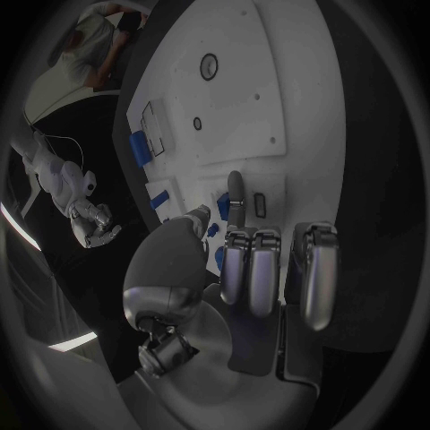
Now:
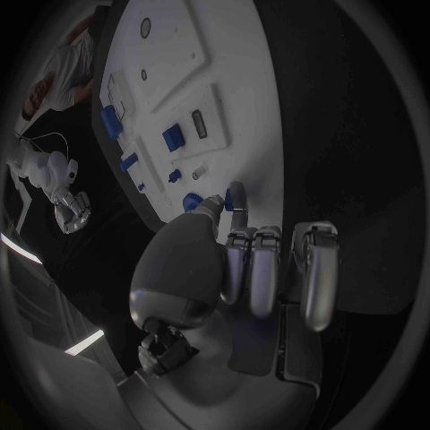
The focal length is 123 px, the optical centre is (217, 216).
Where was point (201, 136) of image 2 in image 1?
[258, 215]
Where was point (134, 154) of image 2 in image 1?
[165, 192]
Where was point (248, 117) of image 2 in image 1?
[306, 215]
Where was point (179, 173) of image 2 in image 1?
[217, 227]
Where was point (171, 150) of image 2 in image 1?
[224, 219]
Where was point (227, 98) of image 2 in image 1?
[292, 193]
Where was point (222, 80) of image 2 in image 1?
[293, 175]
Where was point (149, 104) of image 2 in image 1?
[198, 157]
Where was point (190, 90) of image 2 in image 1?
[254, 167]
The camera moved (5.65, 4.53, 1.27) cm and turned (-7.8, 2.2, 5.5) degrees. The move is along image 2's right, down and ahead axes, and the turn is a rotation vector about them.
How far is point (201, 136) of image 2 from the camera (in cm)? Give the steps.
In image 1: (258, 215)
Lens distortion: too large to triangulate
Depth by eye ≈ 11.9 cm
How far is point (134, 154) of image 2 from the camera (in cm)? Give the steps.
In image 1: (165, 192)
Lens distortion: too large to triangulate
Depth by eye ≈ 20.9 cm
